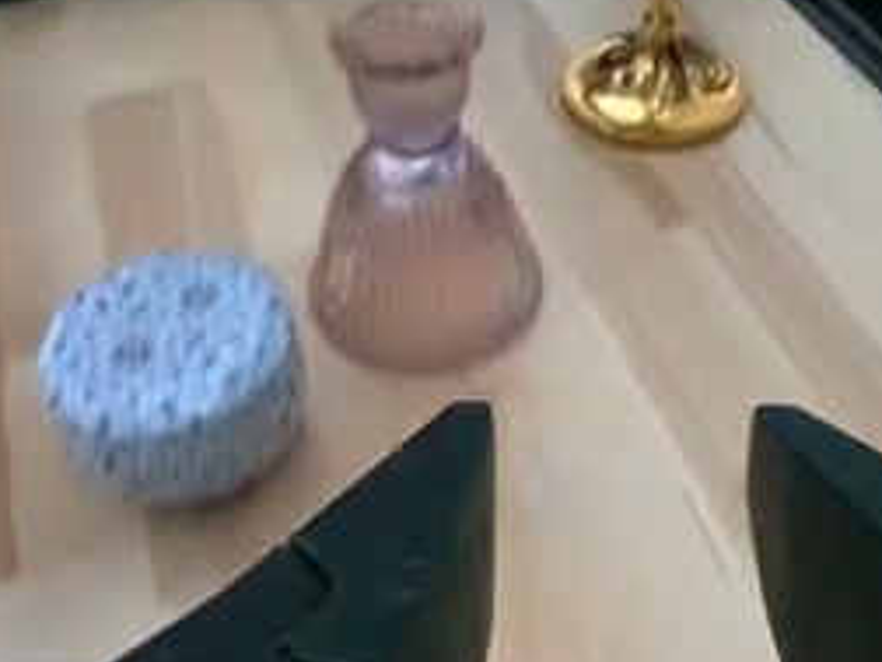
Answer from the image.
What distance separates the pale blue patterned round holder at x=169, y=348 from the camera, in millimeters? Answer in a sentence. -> Along the camera's viewing axis, the pale blue patterned round holder at x=169, y=348 is 272 millimeters out.
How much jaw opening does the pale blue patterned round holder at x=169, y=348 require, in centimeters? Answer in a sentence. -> A gripper closing on the pale blue patterned round holder at x=169, y=348 needs an opening of about 5.9 centimeters.
